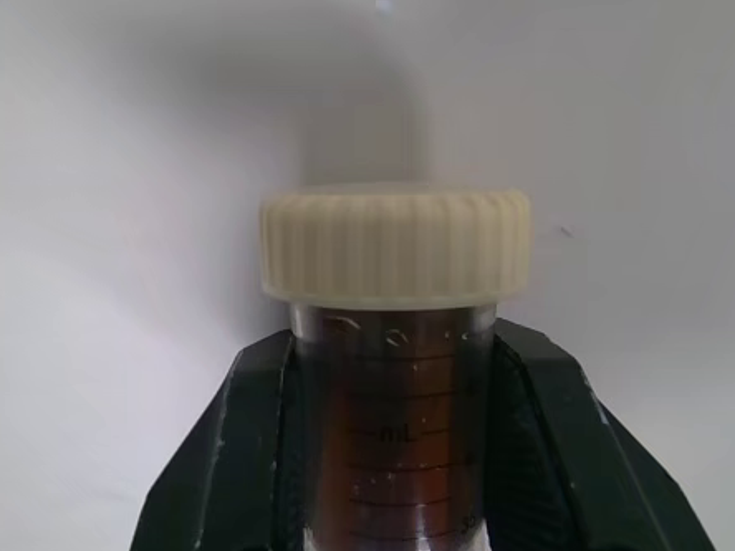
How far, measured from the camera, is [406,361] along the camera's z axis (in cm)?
7.7

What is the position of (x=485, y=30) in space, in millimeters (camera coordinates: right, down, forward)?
(17, -35, 96)

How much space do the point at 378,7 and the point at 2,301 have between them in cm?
7.4

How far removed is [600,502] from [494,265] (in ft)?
0.092

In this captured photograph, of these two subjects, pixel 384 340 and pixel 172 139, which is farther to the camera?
pixel 172 139

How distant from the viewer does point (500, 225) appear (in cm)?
7.7

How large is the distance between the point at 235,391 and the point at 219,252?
0.112 feet

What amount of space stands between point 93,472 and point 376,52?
0.272ft

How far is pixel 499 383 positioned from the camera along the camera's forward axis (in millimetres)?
83

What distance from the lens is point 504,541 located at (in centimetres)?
8.2

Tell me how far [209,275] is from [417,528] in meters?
0.049

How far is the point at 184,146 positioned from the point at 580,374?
0.210 ft

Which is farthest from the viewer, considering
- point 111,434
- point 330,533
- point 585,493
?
point 111,434

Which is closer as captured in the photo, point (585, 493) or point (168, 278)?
point (585, 493)

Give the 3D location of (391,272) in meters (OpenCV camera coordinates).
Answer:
(0.003, 0.000, 0.074)

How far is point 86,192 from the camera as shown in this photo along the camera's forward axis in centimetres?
9.9

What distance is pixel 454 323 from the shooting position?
78mm

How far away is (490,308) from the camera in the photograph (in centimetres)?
8.2

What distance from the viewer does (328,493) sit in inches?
3.30

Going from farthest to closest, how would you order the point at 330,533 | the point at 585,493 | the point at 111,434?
the point at 111,434 > the point at 330,533 > the point at 585,493

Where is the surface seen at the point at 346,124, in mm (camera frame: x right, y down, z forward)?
(-3, -22, 98)

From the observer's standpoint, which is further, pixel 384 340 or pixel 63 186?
pixel 63 186

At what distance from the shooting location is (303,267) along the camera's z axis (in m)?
0.077
